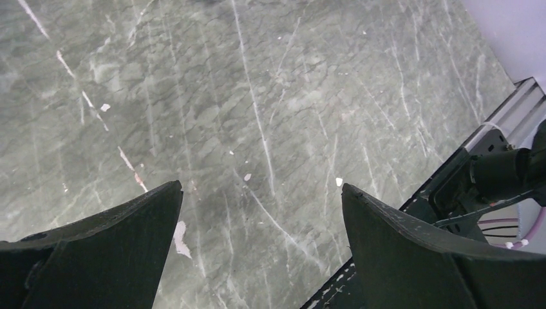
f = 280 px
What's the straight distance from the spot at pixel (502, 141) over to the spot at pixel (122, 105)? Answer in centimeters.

The distance is about 52.2 centimeters.

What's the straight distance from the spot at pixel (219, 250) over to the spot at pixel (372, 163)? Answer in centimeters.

The distance is about 20.4 centimeters.

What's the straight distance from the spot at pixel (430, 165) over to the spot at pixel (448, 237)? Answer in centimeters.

The distance is about 33.5 centimeters.

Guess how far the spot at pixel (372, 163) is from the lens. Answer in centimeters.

Depth: 33.7 centimeters.

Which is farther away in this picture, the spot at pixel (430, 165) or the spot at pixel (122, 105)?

My answer is the spot at pixel (430, 165).

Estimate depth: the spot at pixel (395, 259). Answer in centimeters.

Estimated at 8.5 centimeters.

